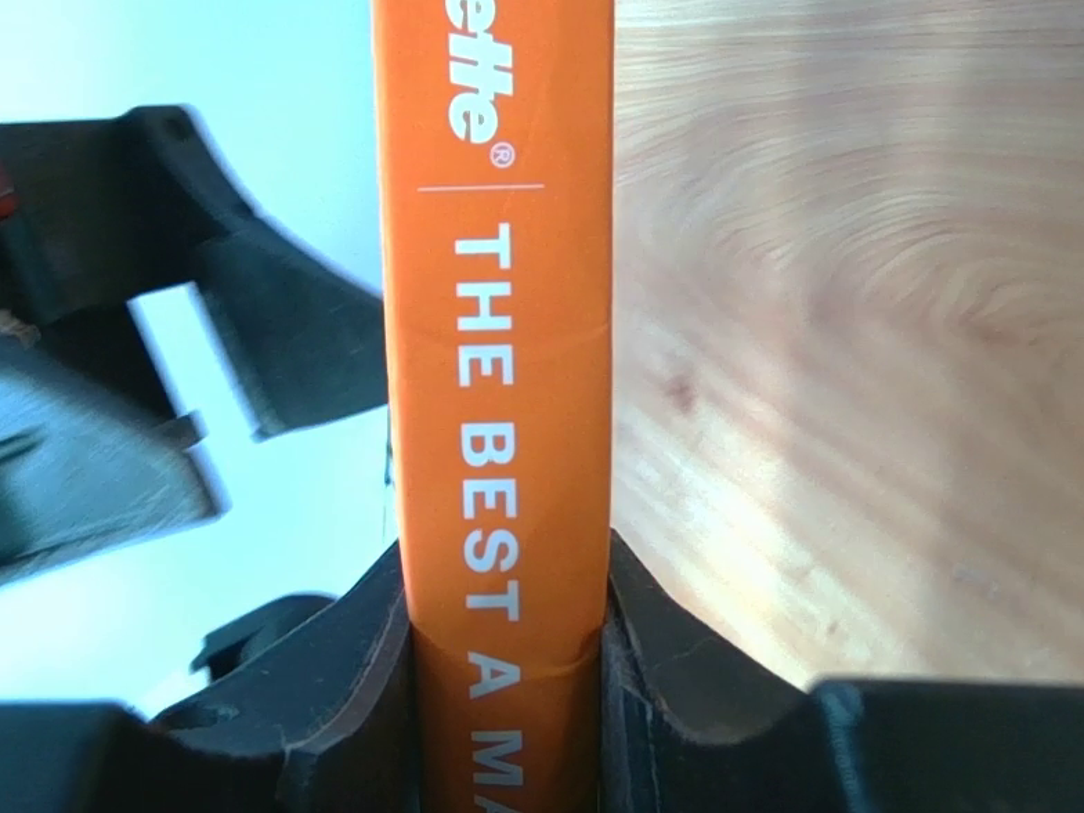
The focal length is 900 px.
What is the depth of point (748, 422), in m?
0.281
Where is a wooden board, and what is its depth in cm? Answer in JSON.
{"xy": [1014, 169], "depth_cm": 18.8}
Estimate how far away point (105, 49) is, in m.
0.566
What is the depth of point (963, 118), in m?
0.200
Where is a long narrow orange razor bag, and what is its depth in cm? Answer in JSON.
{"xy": [492, 17], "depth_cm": 9.0}
